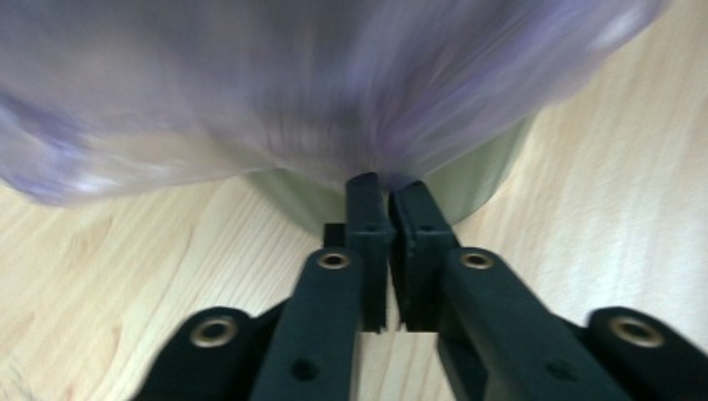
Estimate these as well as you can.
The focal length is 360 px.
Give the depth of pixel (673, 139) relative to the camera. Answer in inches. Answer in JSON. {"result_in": 7.2}
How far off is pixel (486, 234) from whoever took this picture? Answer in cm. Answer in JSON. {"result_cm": 17.6}
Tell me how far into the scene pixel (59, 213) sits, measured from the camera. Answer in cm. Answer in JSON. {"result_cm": 24.6}
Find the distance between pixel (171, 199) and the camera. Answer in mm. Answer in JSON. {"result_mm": 229}
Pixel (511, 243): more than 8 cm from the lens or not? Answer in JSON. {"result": true}
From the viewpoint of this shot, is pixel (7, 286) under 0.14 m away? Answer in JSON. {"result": false}
